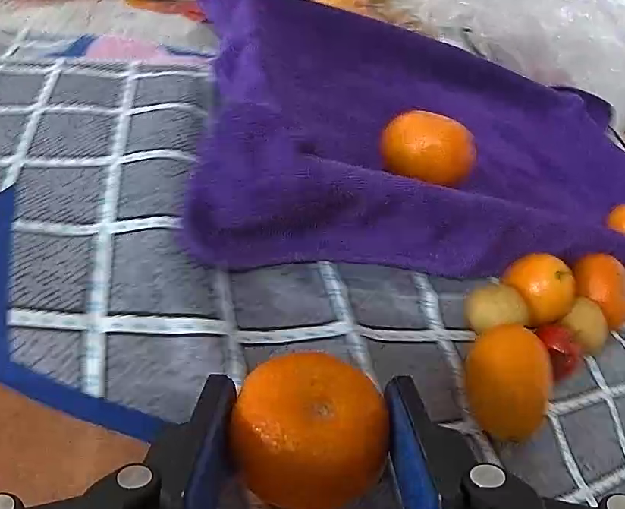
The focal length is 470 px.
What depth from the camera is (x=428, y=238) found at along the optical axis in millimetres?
180

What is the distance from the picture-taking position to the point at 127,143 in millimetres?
183

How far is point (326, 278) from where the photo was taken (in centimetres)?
17.0

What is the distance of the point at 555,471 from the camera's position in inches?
5.59

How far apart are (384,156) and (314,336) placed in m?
0.102

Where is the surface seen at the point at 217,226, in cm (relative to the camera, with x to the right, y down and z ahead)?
(-3.1, -0.9, 15.1)

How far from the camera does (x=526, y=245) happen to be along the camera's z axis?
193 millimetres

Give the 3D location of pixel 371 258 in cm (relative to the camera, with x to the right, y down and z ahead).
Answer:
(2.3, 0.2, 18.0)

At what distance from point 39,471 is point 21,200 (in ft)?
0.326

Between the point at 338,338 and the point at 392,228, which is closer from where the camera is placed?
the point at 338,338

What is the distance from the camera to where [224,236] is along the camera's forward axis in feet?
0.504

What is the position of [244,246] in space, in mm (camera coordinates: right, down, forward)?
(-23, -3, 158)

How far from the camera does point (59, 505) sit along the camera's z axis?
69 millimetres

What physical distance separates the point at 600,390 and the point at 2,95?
318mm

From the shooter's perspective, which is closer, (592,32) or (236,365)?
(236,365)

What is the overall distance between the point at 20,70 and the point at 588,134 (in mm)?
440

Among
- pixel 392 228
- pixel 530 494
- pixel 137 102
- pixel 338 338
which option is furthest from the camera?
pixel 137 102

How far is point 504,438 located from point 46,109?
0.232m

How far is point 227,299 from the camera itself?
0.493ft

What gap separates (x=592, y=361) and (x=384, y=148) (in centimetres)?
14.4

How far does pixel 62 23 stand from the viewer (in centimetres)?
24.5

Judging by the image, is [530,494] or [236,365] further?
[236,365]

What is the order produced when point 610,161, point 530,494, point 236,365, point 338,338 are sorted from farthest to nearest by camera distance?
point 610,161 → point 338,338 → point 236,365 → point 530,494
